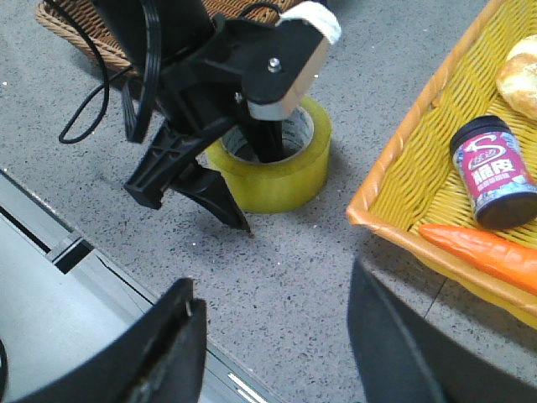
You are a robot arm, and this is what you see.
Please provide the x, y, z coordinates, in centimeters, of the toy carrot in a frame centered at the closed fingertips of the gripper and aligned with the camera (x forward, y right, z down). (16.2, 15.6, 1.3)
how far away is the bread roll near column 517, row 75 from the gripper's fingertips in x, y and z? use centimeters and camera axes x forward, y right, z down, measuring from the fingertips. (26.0, 22.4, -13.6)
where is the tape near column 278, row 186 relative to the camera? answer as x, y, z in centimeters, using x forward, y right, z down. (33.1, 1.1, -0.4)
